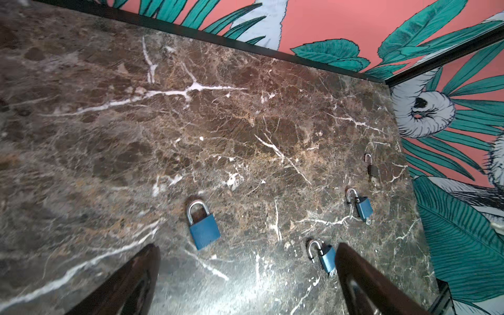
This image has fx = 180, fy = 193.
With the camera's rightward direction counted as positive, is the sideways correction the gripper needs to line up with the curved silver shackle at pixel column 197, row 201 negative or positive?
negative

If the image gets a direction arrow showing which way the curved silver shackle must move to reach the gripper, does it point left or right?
right

